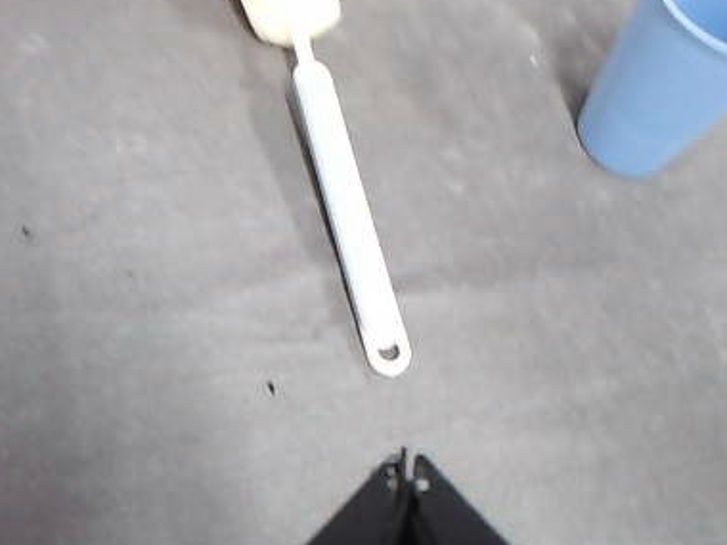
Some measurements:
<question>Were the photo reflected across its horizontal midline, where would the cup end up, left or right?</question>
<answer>Right.</answer>
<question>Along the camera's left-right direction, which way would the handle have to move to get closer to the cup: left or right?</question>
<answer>Right.</answer>
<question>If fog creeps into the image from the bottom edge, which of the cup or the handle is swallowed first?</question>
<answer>The handle.</answer>
